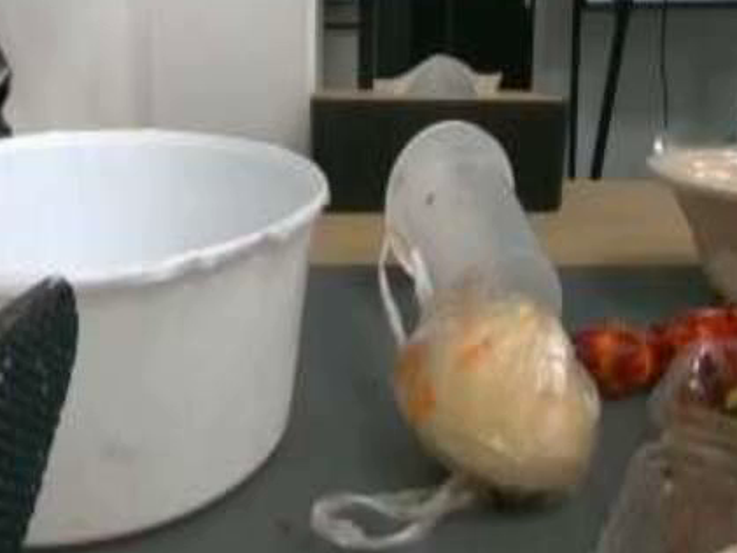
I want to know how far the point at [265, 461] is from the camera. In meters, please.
About 0.379 m

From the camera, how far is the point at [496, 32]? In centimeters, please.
About 279.5 cm

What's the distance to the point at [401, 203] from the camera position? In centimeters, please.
About 53.3 cm

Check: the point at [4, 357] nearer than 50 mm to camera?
Nope

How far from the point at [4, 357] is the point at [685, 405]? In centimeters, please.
About 31.3 cm

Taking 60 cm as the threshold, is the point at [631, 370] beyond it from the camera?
Nope

